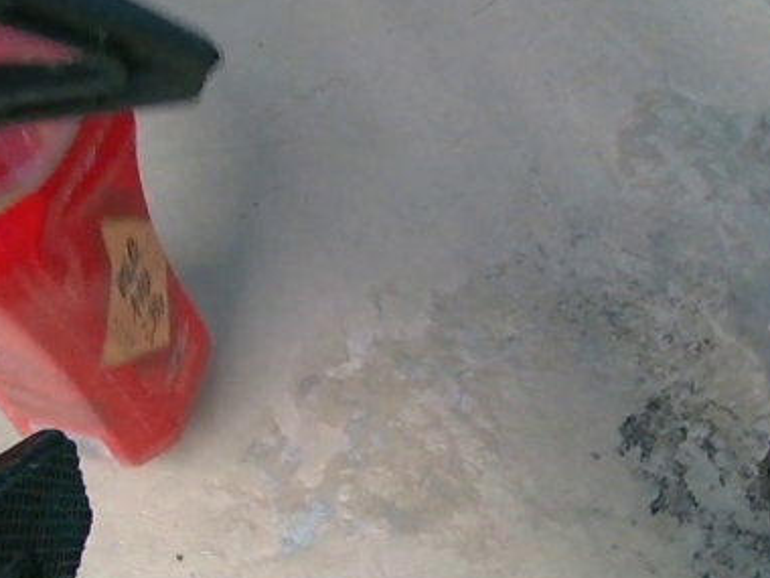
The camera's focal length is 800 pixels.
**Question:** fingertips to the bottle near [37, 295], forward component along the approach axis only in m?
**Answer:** 0.069 m.

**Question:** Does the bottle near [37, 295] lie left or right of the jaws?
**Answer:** Left.

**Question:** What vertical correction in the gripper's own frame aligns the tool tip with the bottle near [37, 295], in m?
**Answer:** 0.023 m down.

